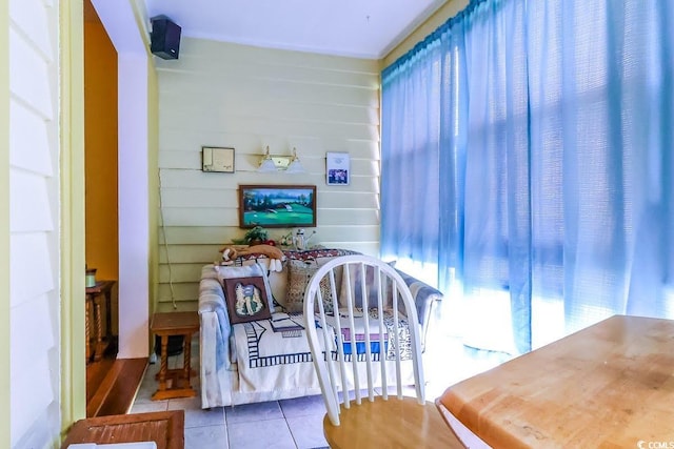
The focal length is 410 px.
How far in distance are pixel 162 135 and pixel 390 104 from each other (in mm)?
2084

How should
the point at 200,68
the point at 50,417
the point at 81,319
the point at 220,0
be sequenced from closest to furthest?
the point at 50,417 < the point at 81,319 < the point at 220,0 < the point at 200,68

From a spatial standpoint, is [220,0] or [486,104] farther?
[220,0]

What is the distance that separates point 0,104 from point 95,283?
8.54 feet

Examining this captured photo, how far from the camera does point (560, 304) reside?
6.64 feet

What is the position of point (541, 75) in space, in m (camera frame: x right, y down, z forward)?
(1.06, -0.77, 2.10)

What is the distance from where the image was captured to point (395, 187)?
3.78m

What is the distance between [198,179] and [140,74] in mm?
975

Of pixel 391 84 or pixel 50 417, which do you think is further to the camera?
pixel 391 84

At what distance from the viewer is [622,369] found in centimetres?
83

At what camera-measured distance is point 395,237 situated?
3775mm

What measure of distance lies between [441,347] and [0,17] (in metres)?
2.77

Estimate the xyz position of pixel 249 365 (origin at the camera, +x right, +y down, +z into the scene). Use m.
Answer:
(-0.51, 0.82, 2.35)

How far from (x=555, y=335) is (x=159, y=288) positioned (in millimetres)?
3063

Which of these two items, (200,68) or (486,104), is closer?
(486,104)

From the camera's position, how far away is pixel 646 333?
1.07 metres

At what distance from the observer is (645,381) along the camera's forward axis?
772 millimetres

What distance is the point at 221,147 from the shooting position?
3645mm

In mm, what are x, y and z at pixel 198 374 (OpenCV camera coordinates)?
(-989, 1075, 2900)

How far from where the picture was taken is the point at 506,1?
7.75 ft

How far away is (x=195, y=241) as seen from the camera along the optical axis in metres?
3.63

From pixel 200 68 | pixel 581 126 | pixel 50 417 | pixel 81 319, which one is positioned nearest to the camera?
pixel 50 417

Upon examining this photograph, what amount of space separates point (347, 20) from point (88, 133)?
227cm
